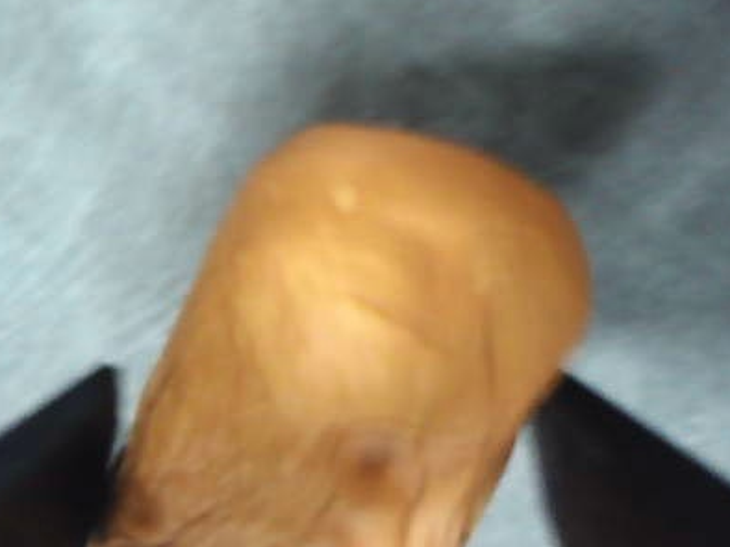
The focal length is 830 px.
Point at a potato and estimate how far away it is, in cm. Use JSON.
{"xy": [386, 310], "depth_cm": 8.9}
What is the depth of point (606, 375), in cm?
13.6
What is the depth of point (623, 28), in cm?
11.9
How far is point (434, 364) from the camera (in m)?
0.09
